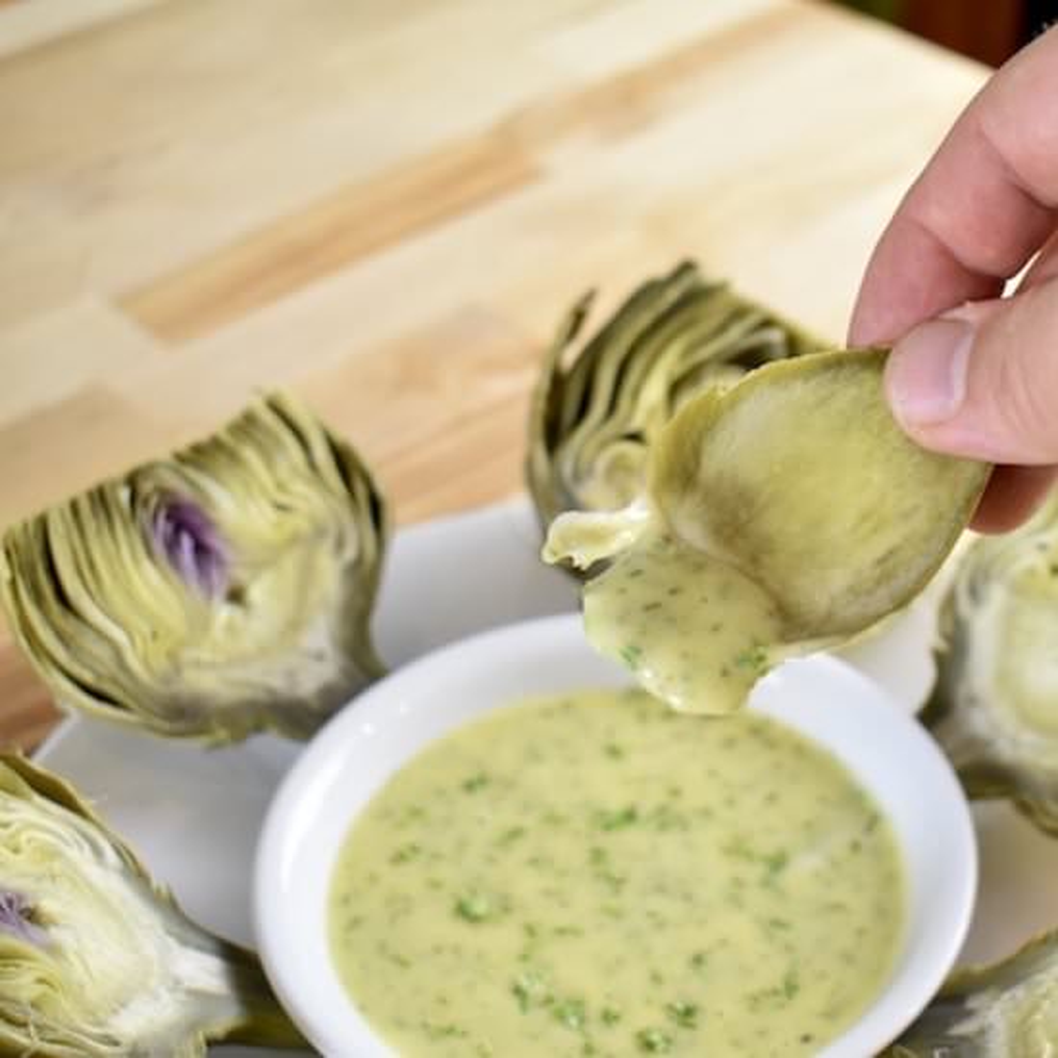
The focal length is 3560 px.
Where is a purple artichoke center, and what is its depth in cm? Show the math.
Location: (191, 545)
Opposite edges: (166, 503), (220, 593)
Size in the image = √((220 - 166)² + (593 - 503)²) = 105 px
Physical size ≈ 1.9 cm
Distance = focal length × physical size / size in the image = 3560 × 1.9 / 105 = 64.4 cm
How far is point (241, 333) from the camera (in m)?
0.78
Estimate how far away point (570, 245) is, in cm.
80.3
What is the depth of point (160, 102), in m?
0.86
